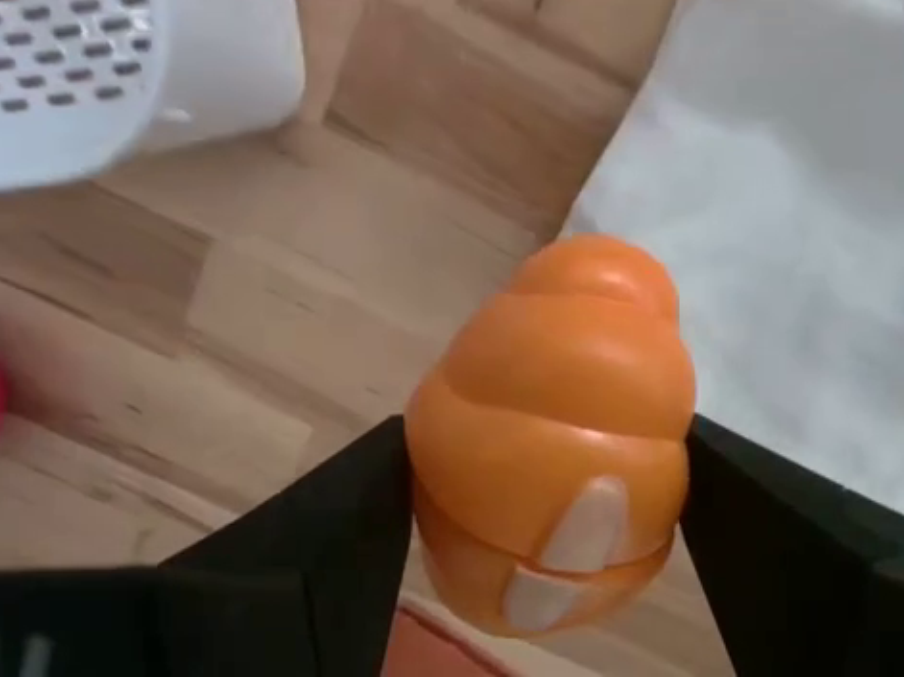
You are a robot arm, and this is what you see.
Operator: Assuming the white cloth seen at (x=845, y=171) stays put, should the orange toy be carried down or up in the picture to reach it?
Robot: up
Operator: Imagine the robot picked up the white cloth seen at (x=845, y=171) and placed it at the orange toy. Would it have moved the object closer to the camera or farther from the camera?
Robot: closer
Operator: right or left: where does the orange toy have to go to get to the white cloth seen at (x=845, y=171)?
Robot: right
